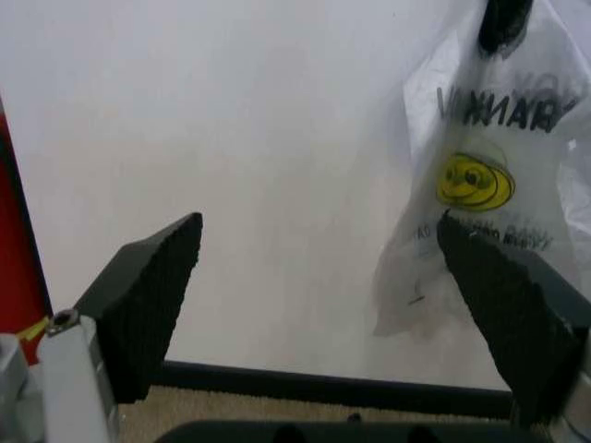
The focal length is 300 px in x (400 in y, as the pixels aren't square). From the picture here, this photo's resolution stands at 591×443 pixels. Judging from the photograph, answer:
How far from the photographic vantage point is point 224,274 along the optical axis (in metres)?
0.558

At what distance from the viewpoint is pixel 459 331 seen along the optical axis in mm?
555

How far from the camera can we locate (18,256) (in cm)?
57.8

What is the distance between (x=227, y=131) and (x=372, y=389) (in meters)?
0.459

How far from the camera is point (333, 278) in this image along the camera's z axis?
54.4cm

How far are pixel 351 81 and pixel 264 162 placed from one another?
0.166 meters

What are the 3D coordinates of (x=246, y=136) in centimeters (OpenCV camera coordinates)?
(-8.0, -10.6, 48.9)

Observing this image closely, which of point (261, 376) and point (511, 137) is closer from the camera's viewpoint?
point (511, 137)

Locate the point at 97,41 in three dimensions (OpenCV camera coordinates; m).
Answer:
(-0.311, -0.214, 0.466)

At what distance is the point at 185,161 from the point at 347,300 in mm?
342

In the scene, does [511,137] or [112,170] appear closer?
[511,137]

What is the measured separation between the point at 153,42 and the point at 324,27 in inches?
10.35

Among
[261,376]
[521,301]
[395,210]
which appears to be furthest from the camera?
[261,376]

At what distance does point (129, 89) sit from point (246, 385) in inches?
18.21

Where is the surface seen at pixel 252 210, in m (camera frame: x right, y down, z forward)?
(-0.074, -0.016, 0.522)

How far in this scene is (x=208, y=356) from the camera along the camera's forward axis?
61.0 cm

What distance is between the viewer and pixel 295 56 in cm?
45.2

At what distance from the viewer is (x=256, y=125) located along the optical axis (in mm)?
484

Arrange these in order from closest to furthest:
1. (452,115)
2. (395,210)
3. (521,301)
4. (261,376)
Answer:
(521,301) < (452,115) < (395,210) < (261,376)

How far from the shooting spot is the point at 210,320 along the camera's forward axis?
0.587 meters

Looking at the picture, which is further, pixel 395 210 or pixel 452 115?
pixel 395 210

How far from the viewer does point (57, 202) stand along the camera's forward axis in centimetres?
54.5

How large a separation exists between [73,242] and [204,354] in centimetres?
29.8
